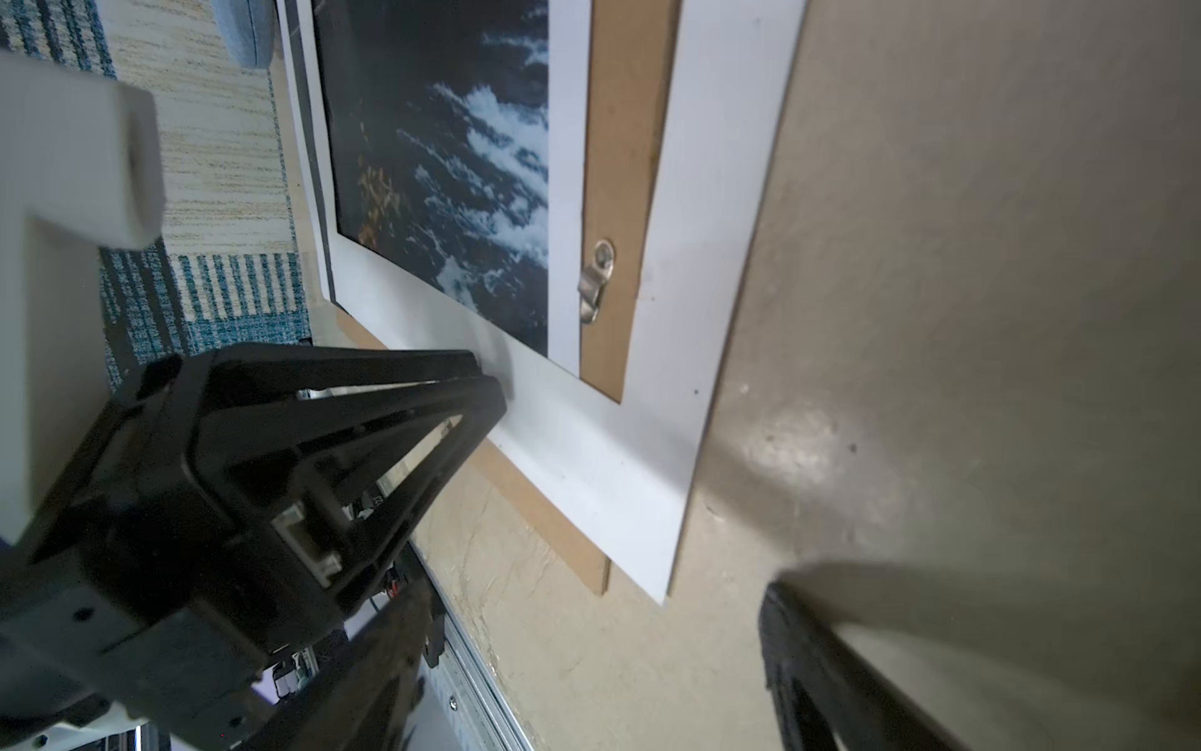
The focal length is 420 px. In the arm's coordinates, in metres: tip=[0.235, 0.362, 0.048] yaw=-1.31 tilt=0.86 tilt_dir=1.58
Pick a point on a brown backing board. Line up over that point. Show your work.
Brown backing board: at (631, 24)
Going straight down, the gripper lands at: (671, 549)
Gap right in the image ≈ -0.013 m
Gap up in the image ≈ 0.114 m
Image right, in the arm's axes = (cos(yaw), sin(yaw)) = (cos(-1.31), sin(-1.31)) = (0.258, -0.966)
Image up, in the arm's axes = (-sin(yaw), cos(yaw)) = (0.966, 0.258)
Move = gap right * image right + gap up * image up = -0.013 * (0.258, -0.966) + 0.114 * (0.966, 0.258) = (0.107, 0.042) m
Goal = tip + move = (0.235, 0.362) + (0.107, 0.042) = (0.342, 0.404) m
Length of the move = sqrt(0.107^2 + 0.042^2) = 0.115 m
Lined up already (within 0.02 m)? 0.115 >= 0.02, so no
